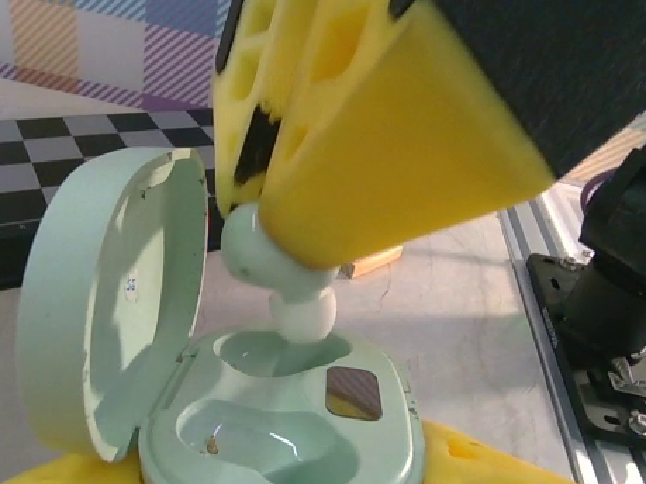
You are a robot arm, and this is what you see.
**Tell me how far into the scene the spot at <612, 204> sits, measured from the camera.**
369 millimeters

**Straight-line distance, the spot at <612, 204> to the mint green earbud at <276, 277>?**
343 millimeters

**How far does the open green case at <301, 470> lie from the point of view of this shot?**
71 millimeters

